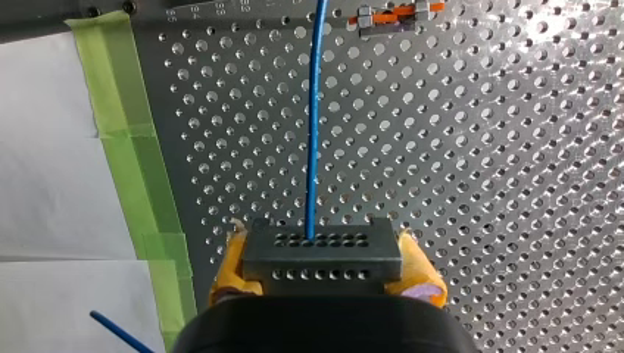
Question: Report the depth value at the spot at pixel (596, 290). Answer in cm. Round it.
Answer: The depth is 40 centimeters.

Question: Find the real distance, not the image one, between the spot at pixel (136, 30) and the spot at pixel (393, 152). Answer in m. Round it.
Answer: That's roughly 0.23 meters.

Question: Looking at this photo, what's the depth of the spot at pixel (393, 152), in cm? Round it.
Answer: 37 centimeters or so.

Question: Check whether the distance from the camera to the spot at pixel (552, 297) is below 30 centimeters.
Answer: no

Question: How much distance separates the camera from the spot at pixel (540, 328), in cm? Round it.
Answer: Somewhere near 42 centimeters.

